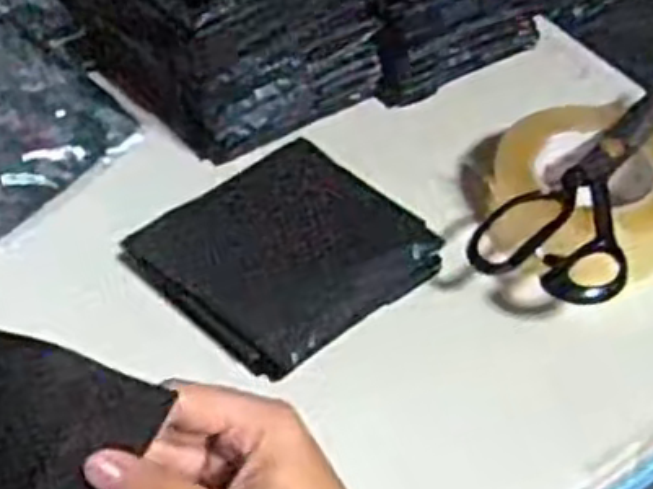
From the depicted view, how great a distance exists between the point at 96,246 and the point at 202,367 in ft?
0.36

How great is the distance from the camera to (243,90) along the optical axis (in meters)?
0.68

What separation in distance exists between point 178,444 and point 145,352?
158mm

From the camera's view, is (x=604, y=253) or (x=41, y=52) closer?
(x=604, y=253)

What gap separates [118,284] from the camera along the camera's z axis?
0.65m

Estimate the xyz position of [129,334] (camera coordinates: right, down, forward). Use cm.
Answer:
(-11.8, 5.4, 62.5)

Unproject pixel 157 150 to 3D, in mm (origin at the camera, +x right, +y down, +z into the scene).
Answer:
(-116, -64, 714)

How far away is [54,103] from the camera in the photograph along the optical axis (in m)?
0.70

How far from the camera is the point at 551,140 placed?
0.68 m

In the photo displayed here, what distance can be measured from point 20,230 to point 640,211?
0.40 m

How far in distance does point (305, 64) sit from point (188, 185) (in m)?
0.11

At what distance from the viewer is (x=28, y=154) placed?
0.68 m

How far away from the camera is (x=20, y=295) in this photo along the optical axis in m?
0.64

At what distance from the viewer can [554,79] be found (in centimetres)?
81.2

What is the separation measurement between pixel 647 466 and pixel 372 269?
0.19 m

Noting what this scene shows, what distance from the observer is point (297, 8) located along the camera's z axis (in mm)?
658

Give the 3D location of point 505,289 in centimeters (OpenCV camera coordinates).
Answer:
(11.1, 2.8, 63.9)

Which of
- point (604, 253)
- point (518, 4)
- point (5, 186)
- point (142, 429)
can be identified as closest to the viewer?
point (142, 429)

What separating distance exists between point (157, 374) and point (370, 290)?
13.5cm

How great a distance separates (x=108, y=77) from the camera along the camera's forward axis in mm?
763

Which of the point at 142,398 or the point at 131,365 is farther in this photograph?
the point at 131,365

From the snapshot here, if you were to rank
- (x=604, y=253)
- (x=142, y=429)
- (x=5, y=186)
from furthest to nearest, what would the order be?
(x=5, y=186), (x=604, y=253), (x=142, y=429)

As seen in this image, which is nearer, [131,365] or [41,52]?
[131,365]
